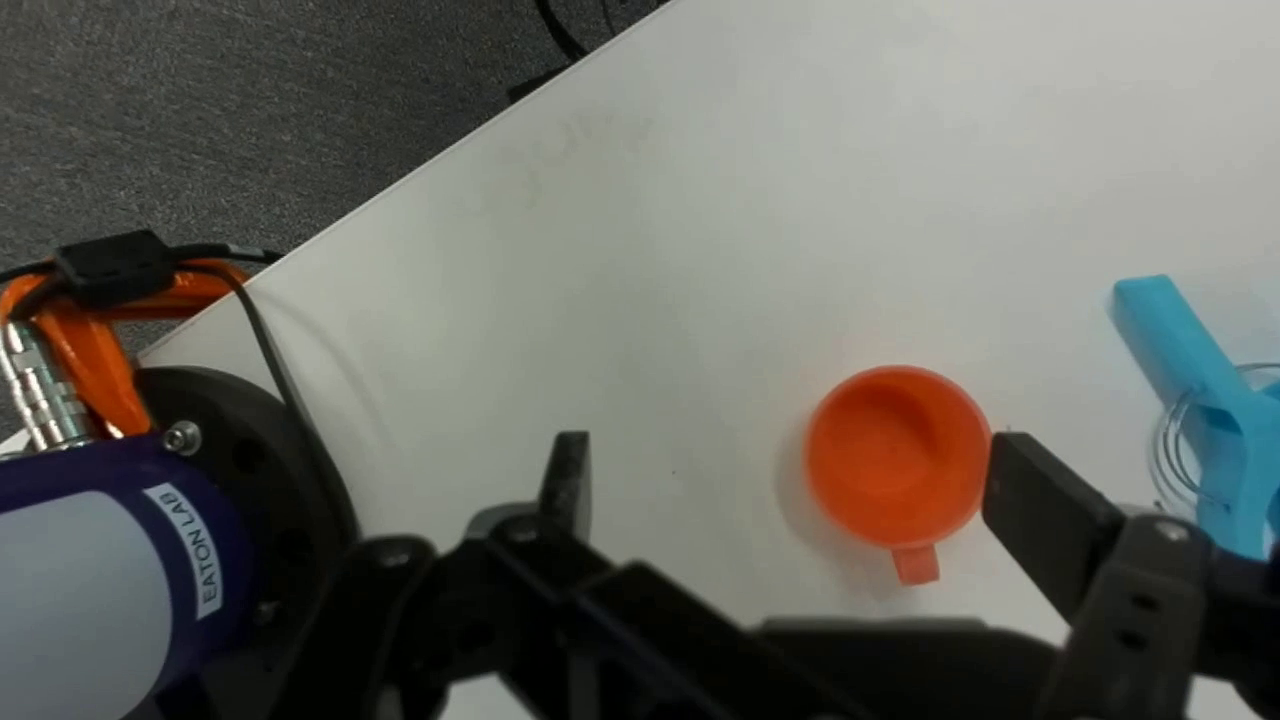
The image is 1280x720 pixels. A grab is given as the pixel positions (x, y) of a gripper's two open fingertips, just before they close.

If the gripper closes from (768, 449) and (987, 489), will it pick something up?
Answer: Yes

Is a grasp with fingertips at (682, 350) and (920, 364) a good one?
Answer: No

